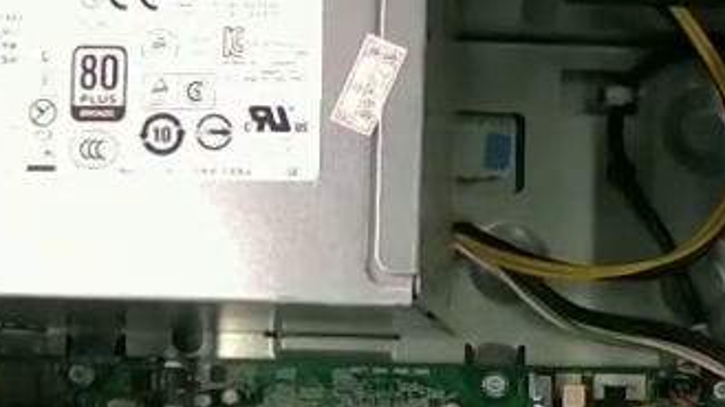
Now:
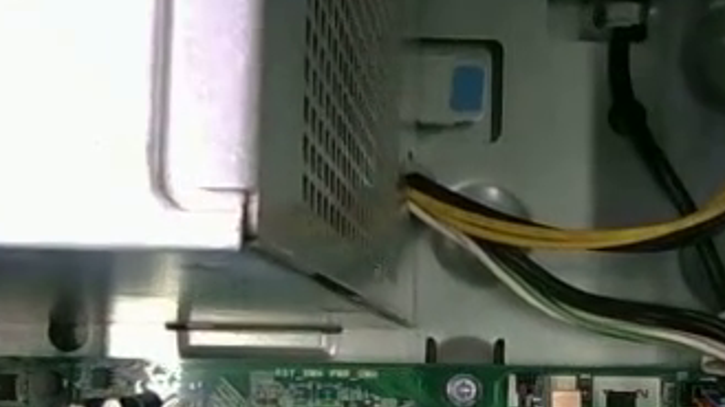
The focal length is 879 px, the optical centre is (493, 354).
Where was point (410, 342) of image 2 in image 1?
[453, 347]
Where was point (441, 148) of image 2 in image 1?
[478, 197]
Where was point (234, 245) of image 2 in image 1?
[405, 303]
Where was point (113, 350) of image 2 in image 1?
[223, 353]
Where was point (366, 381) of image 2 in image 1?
[421, 377]
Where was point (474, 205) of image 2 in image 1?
[505, 245]
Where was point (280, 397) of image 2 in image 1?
[355, 388]
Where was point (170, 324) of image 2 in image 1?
[268, 333]
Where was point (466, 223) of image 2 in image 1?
[498, 258]
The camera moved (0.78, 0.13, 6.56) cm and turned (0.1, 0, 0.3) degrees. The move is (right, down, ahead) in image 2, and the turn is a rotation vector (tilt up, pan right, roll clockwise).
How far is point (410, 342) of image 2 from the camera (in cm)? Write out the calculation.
Match in image 1: (453, 347)
Lens distortion: small
Without the rotation = (453, 347) rotated by (-0.1, 0, -0.3) degrees = (453, 349)
Parallax in x = 453 - 410 = 43 px
Pixels from centre = 453 - 493 = -40 px
Depth = (focal length × move right - pixels from centre × move ahead) / parallax = (879 × 0.78 - (-40) × 6.56) / 43 = (685.62 - (-262.4)) / 43 = 948.02 / 43 = 22.0 cm
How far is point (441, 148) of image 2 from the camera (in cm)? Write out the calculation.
Match in image 1: (478, 197)
Lens distortion: small
Without the rotation = (478, 197) rotated by (-0.1, 0, -0.3) degrees = (477, 199)
Parallax in y = 199 - 148 = 51 px
Pixels from centre = 199 - 354 = -155 px
Depth = (focal length × move down - pixels from centre × move ahead) / parallax = (879 × 0.13 - (-155) × 6.56) / 51 = (114.27 - (-1016.8)) / 51 = 1131.07 / 51 = 22.2 cm
